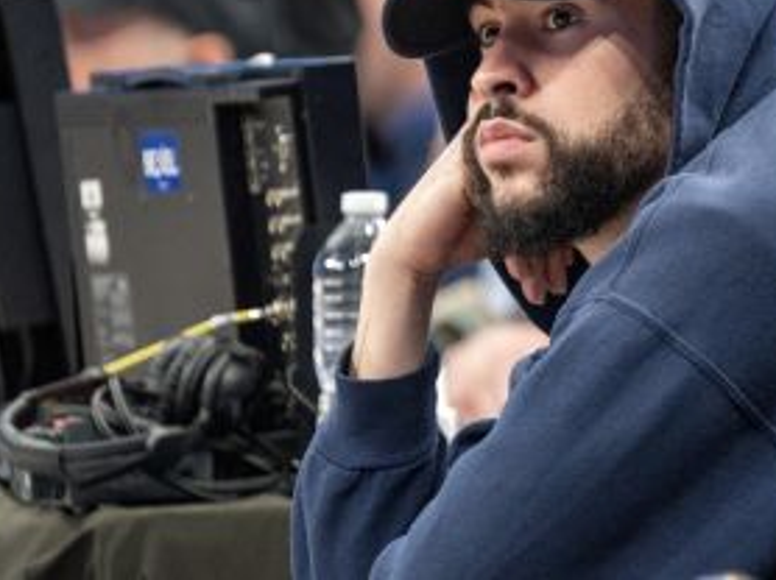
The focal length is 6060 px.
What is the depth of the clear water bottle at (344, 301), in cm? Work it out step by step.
Opposite edges: (380, 190), (318, 417)
Physical span ≈ 28.3 cm
Span in the image = √((380 − 318)² + (417 − 190)²) = 235 px
Distance from the camera = focal length × physical span / span in the image = 6060 × 28.3 / 235 = 729.8 cm
